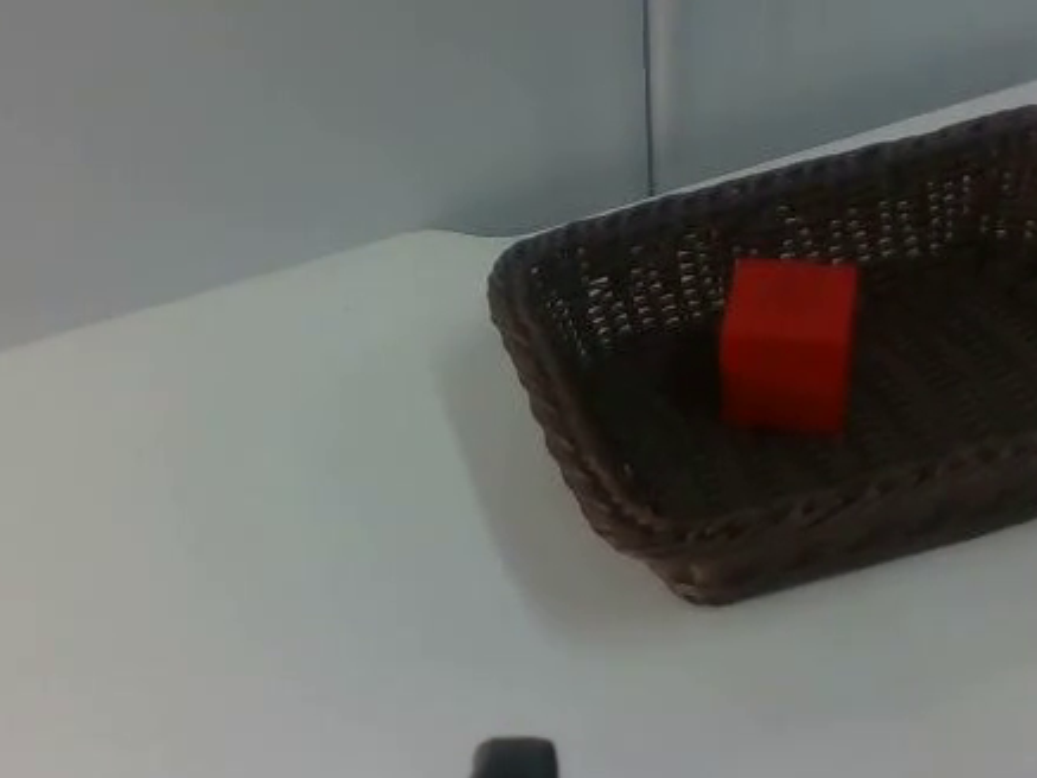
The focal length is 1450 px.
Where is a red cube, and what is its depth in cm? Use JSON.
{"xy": [789, 316], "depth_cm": 56.8}
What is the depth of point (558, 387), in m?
0.555
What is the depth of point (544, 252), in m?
0.616
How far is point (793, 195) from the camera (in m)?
0.630
